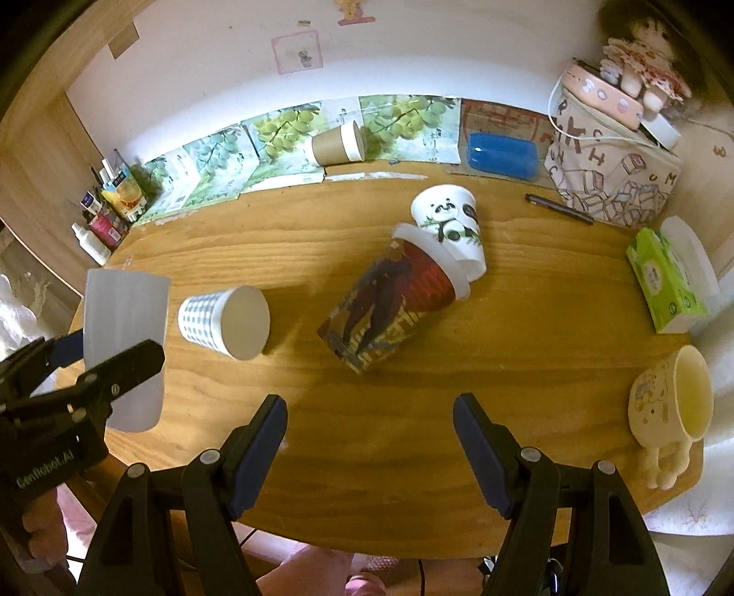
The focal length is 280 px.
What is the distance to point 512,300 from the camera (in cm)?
26.7

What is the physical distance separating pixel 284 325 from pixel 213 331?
0.080 metres

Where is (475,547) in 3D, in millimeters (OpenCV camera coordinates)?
(88, 189, 171)

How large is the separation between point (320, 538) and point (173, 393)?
0.740ft

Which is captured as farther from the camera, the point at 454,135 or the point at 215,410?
the point at 454,135

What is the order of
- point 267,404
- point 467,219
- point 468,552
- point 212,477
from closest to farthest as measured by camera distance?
point 212,477 → point 267,404 → point 468,552 → point 467,219

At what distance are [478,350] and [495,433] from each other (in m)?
0.173

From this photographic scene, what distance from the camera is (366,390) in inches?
9.63

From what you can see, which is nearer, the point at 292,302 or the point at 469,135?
the point at 292,302

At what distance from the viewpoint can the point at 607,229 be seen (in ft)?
0.974

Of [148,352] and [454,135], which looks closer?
[148,352]

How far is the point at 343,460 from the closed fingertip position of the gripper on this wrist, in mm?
123

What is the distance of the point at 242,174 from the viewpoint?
0.438 metres

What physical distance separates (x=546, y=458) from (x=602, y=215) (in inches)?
16.39

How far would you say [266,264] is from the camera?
32.6cm

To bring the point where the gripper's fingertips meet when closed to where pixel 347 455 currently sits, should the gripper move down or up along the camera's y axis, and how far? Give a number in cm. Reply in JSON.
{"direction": "down", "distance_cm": 7.5}

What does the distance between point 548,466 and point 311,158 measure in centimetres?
45.4

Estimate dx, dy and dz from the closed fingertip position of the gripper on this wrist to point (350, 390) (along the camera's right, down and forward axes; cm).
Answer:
(-2.0, 2.3, 11.8)

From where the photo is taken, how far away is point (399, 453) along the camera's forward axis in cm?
21.7

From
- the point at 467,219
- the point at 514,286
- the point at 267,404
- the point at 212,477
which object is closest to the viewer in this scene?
the point at 212,477

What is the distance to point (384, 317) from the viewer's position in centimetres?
20.6

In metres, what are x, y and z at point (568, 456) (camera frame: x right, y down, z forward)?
(0.180, 0.122, 0.191)

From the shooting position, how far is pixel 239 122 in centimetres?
36.1

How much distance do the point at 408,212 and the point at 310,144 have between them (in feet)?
0.631

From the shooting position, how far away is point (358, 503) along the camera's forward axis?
0.202 meters

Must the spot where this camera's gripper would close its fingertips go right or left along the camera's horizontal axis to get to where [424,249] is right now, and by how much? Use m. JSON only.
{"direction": "right", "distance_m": 0.038}

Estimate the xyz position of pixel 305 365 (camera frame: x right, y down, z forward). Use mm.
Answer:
(-63, 40, 262)
